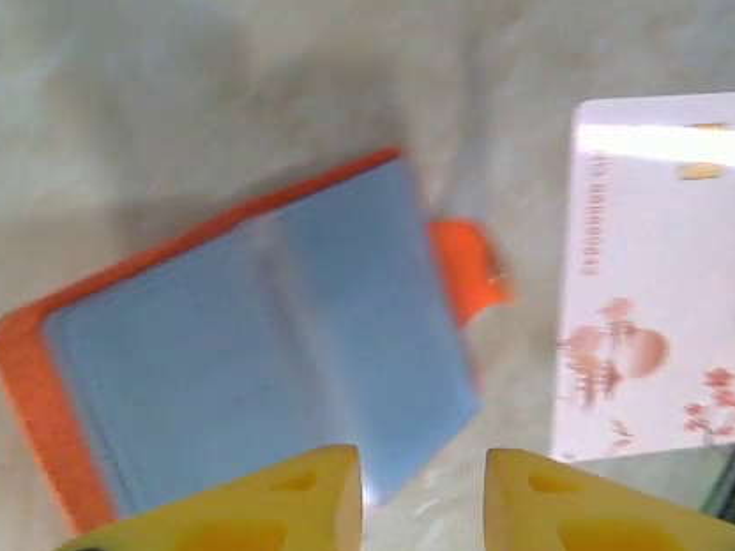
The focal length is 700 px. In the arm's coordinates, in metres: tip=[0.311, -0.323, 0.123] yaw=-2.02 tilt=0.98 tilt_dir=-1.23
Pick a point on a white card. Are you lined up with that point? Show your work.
White card: at (688, 276)
Spot straight below the gripper: (141, 429)
Offset right in the image ≈ 0.072 m
Offset up in the image ≈ 0.034 m
Image right, in the arm's axes = (cos(yaw), sin(yaw)) = (cos(-2.02), sin(-2.02)) = (-0.434, -0.901)
Image up, in the arm's axes = (-sin(yaw), cos(yaw)) = (0.901, -0.434)
Move = offset right × image right + offset up × image up = 0.072 × (-0.434, -0.901) + 0.034 × (0.901, -0.434) = (-0.001, -0.080) m
Goal = tip + move = (0.311, -0.323) + (-0.001, -0.080) = (0.310, -0.403) m
Distance to move = √((-0.001)² + (-0.080)²) = 0.080 m
Lined up (within 0.02 m)? 0.080 ≥ 0.02, so no
